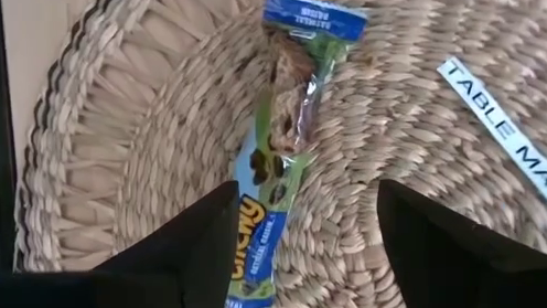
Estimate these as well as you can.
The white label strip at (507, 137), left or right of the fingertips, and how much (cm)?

8.4 cm to the right.

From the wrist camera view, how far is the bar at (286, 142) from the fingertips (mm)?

38 mm.

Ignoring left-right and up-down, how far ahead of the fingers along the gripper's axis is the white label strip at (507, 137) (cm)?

4.0 cm.

